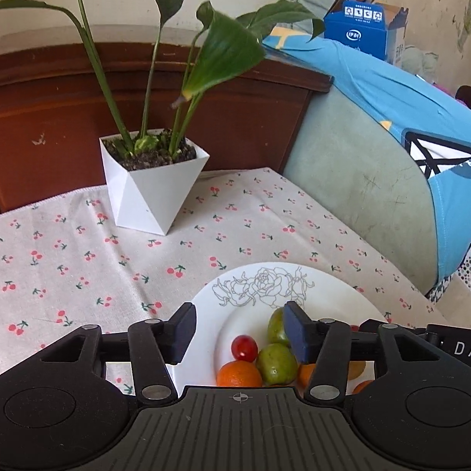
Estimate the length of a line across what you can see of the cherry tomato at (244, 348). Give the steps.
Physical span ≈ 2.0 cm
Edge pixels: (230, 346), (258, 350)
Span in pixels = √((258 - 230)² + (350 - 346)²) = 28 px
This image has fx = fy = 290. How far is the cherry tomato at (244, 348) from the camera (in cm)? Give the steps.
Distance from the camera = focal length × physical span / span in pixels = 290 × 2.0 / 28 = 20.7 cm
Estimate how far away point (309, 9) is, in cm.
47.2
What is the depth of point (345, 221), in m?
0.437
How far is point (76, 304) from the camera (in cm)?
20.2
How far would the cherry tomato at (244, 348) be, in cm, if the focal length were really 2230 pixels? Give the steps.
Distance from the camera = focal length × physical span / span in pixels = 2230 × 2.0 / 28 = 159.3 cm
